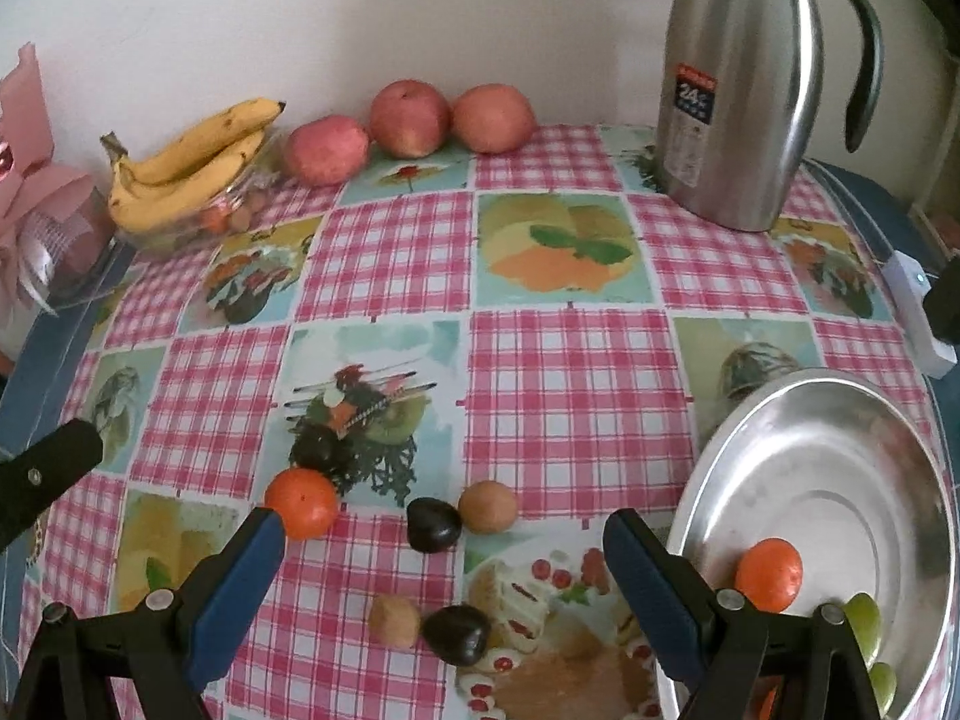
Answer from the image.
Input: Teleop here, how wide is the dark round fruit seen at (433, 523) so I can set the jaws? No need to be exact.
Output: ~1 inch
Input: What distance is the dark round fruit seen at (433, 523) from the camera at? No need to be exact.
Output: ~7 inches
